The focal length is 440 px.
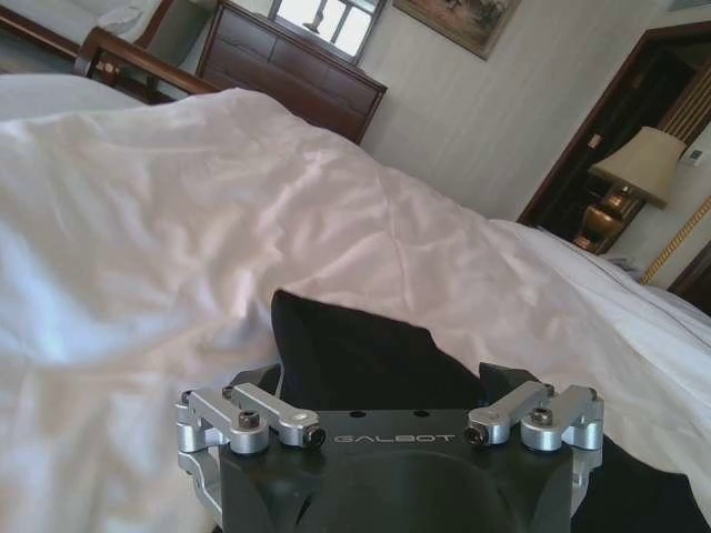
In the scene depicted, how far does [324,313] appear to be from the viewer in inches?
15.49

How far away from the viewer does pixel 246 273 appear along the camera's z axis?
1.333 ft

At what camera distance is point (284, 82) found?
2.784 meters

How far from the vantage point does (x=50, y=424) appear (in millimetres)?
220

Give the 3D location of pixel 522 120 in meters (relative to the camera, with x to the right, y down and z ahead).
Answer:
(1.282, -1.186, 3.392)

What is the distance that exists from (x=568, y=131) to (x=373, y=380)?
3.694 meters

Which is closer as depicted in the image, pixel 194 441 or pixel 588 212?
pixel 194 441

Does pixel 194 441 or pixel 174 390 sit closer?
pixel 194 441

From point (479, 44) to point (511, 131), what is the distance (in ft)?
2.259

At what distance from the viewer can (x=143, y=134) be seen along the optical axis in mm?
552

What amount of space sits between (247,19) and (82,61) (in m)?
1.544

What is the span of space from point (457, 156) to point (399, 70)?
791 millimetres

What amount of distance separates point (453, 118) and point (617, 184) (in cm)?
140.0

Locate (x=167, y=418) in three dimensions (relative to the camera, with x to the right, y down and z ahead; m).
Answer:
(-0.107, 0.082, 0.245)

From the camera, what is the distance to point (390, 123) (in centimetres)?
337.1

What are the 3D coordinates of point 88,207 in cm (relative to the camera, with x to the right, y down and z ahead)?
(-22.0, -5.4, 35.5)

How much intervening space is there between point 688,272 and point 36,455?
2461 millimetres

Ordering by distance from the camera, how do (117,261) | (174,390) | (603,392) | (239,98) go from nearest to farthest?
(174,390) → (117,261) → (603,392) → (239,98)

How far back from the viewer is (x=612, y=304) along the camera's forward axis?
1081 millimetres

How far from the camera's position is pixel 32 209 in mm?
303

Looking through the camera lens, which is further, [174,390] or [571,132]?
[571,132]

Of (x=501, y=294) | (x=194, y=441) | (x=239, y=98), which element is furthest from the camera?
(x=239, y=98)

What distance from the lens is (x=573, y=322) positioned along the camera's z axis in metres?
0.843
